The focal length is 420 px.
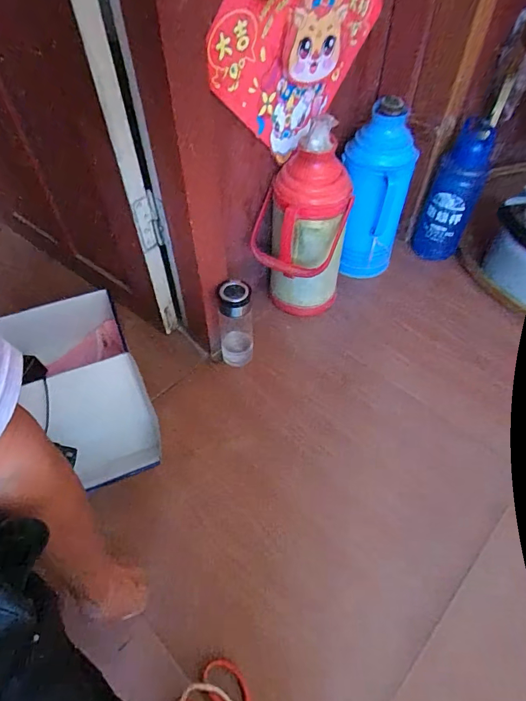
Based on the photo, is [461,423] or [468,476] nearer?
[468,476]

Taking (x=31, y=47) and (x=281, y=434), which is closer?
(x=31, y=47)

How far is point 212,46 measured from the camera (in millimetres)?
566

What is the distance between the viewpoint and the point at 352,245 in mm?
1004

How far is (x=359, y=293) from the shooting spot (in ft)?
3.344

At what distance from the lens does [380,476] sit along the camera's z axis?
0.742 m

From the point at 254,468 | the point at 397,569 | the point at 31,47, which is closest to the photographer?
the point at 31,47

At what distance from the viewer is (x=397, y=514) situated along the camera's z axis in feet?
2.288

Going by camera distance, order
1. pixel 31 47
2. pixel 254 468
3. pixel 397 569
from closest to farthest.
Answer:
pixel 31 47 < pixel 397 569 < pixel 254 468

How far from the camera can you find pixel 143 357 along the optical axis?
2.982 feet

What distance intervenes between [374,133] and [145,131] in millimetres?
473

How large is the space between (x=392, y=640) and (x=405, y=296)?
714mm

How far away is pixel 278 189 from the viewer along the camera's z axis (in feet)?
2.566

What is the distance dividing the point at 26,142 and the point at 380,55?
2.366 ft

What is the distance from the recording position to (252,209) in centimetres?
83.4

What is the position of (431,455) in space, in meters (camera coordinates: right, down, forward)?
(0.305, 0.190, 0.755)

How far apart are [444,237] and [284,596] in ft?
2.837

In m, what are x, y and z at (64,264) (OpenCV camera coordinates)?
(-0.480, -0.209, 1.009)

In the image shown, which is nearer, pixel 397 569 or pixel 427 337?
pixel 397 569

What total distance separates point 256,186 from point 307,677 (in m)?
0.805

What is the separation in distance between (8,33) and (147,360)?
1.881 feet

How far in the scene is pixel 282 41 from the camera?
0.663 m

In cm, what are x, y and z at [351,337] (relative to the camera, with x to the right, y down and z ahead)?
(19.9, -3.0, 93.8)
